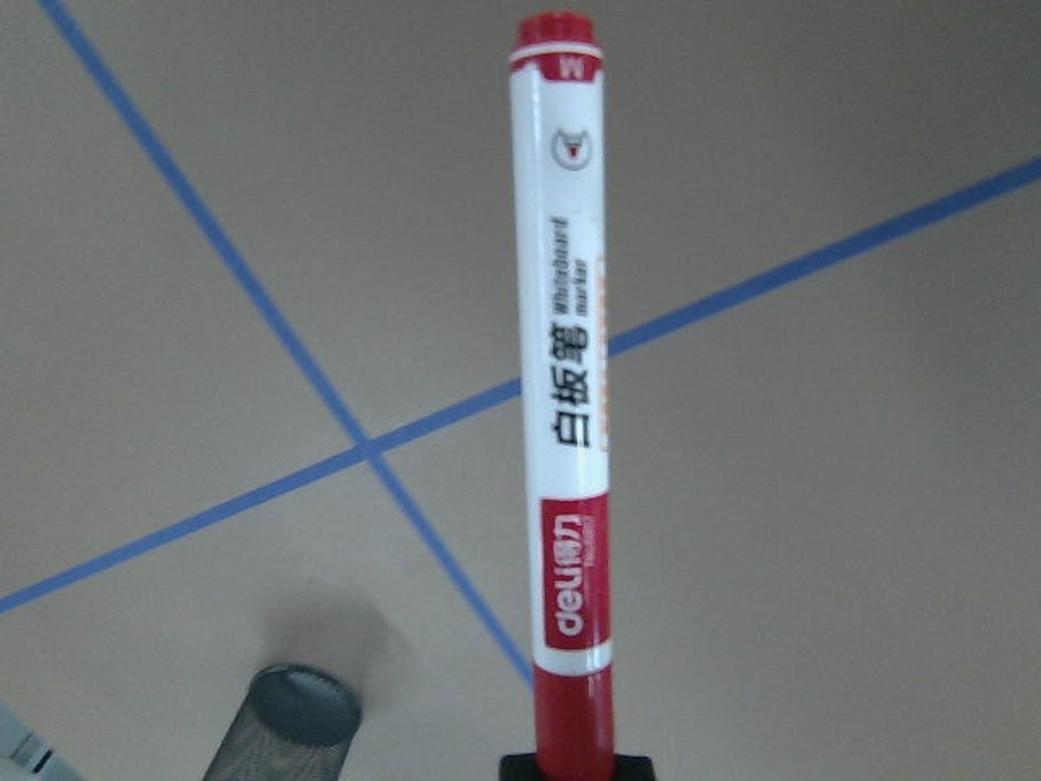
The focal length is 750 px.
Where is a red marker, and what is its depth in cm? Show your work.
Position in the image: (555, 64)
Endpoints: (525, 398), (608, 395)
Apparent size = √((608 - 525)² + (398 - 395)²) = 83 px
Physical size ≈ 1.3 cm
Depth = focal length · physical size / apparent size = 750 · 1.3 / 83 = 11.7 cm
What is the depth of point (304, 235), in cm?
38.0
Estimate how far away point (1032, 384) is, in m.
0.36
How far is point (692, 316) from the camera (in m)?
0.37
